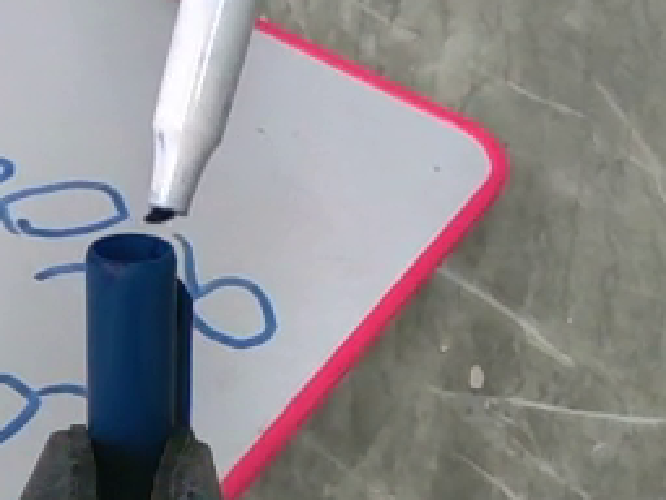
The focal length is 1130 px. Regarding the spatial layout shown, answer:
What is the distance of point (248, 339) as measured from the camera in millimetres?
318

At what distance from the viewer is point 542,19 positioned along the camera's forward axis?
1.471 feet

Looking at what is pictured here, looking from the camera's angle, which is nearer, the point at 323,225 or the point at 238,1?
the point at 238,1

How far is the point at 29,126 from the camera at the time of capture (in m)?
0.367

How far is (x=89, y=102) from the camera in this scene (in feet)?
1.254

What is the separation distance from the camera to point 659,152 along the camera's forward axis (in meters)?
0.423

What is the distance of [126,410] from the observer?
0.136m

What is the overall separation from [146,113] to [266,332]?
0.339 ft

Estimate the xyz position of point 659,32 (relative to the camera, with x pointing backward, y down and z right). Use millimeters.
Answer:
(-440, -79, 119)

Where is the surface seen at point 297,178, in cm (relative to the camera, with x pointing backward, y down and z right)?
(-37.4, -2.3, -1.3)

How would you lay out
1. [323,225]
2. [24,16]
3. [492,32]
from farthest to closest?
[492,32] > [24,16] > [323,225]

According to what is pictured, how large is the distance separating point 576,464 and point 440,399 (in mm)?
50

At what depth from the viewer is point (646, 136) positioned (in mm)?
426

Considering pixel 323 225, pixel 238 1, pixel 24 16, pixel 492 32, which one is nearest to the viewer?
pixel 238 1

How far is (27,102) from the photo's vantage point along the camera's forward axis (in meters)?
0.376

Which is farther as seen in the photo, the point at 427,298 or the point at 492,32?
the point at 492,32

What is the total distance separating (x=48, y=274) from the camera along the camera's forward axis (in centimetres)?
32.0

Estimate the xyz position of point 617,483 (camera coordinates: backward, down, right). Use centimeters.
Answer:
(-38.4, 7.8, 9.4)

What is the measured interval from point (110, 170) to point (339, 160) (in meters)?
0.078

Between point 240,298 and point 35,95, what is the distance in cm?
11.3

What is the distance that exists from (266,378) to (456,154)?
0.424 feet

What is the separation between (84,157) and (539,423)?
0.586 feet

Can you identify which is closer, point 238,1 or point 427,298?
point 238,1
